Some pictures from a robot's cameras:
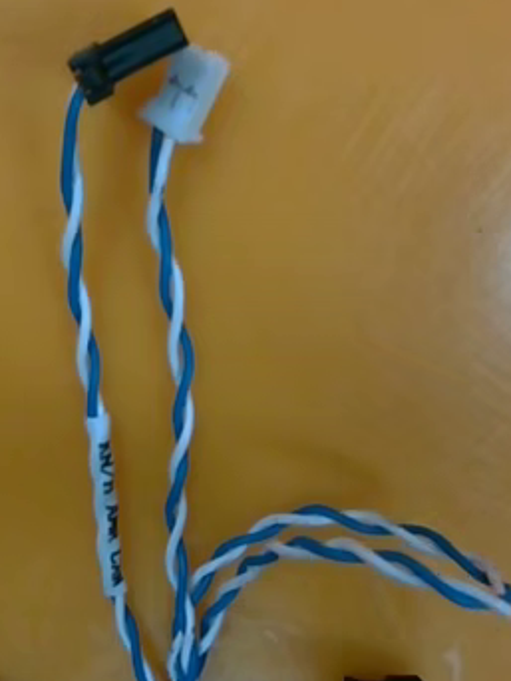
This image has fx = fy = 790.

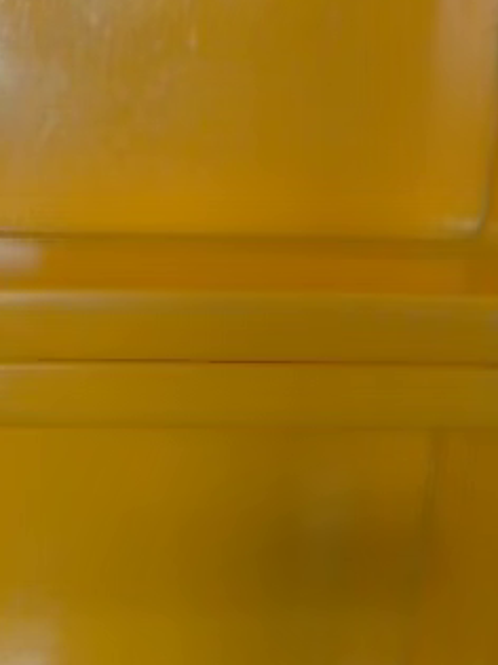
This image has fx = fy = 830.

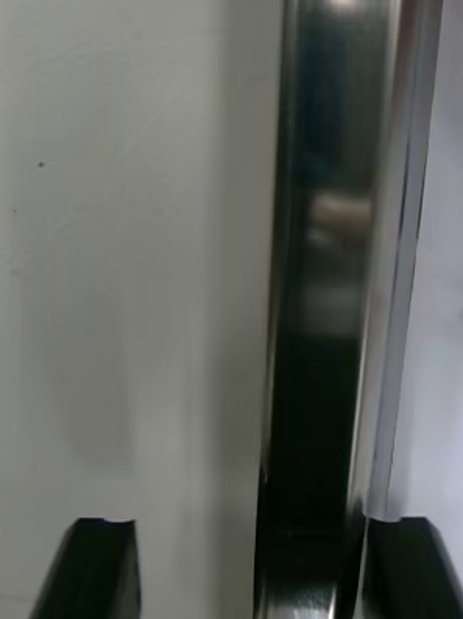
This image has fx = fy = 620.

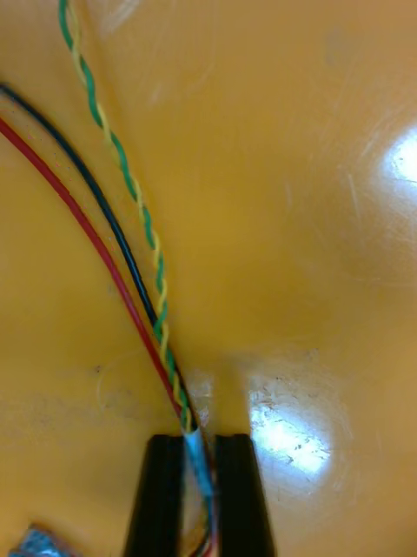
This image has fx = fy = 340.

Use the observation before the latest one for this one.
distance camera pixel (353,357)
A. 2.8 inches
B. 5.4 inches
A. 2.8 inches
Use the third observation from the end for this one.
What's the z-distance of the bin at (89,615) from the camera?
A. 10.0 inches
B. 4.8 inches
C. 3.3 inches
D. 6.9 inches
A. 10.0 inches
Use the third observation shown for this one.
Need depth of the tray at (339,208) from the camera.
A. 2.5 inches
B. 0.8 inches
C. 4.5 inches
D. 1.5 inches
A. 2.5 inches
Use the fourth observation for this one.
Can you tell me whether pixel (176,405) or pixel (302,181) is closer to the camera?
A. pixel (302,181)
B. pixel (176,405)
A. pixel (302,181)
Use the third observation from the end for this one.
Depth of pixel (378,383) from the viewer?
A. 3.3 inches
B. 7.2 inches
B. 7.2 inches
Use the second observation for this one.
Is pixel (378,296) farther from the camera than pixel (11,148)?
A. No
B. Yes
A. No
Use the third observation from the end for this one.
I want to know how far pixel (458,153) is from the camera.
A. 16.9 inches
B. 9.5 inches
B. 9.5 inches
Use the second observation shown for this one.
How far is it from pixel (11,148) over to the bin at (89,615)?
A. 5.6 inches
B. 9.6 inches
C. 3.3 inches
A. 5.6 inches
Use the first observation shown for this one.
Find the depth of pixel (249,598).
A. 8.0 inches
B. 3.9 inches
B. 3.9 inches
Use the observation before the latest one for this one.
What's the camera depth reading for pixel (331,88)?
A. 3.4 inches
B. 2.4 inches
B. 2.4 inches
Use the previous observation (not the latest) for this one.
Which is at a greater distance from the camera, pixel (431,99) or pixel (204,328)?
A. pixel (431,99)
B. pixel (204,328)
B. pixel (204,328)
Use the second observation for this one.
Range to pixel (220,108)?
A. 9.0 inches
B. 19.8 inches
A. 9.0 inches
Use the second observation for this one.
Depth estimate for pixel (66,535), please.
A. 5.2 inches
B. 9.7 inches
B. 9.7 inches
